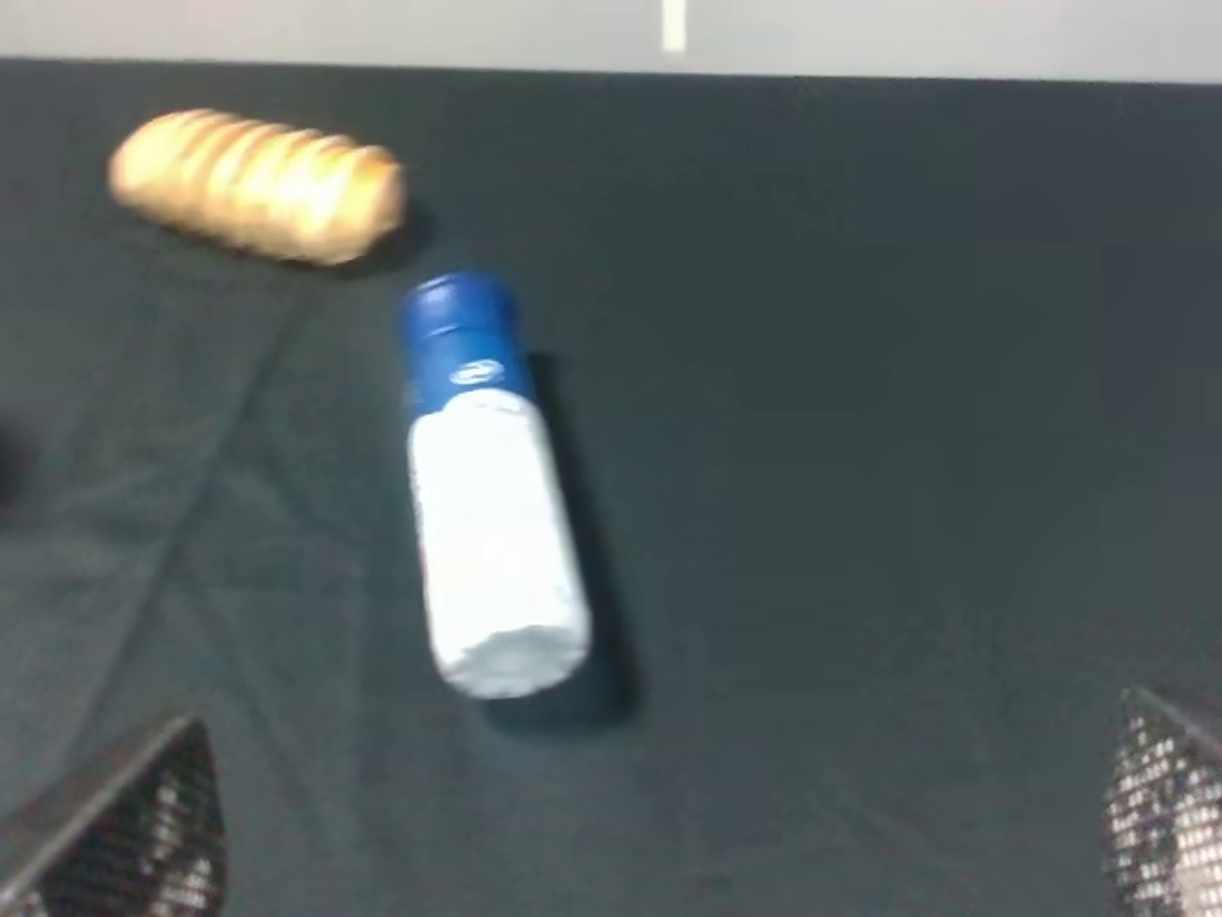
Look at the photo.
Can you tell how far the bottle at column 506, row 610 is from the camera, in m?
0.354 m
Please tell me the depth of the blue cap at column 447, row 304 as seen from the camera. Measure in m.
0.443 m
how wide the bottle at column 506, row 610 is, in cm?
5.1 cm
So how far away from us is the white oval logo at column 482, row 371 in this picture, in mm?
421 mm
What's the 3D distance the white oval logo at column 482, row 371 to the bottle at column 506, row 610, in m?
0.105 m
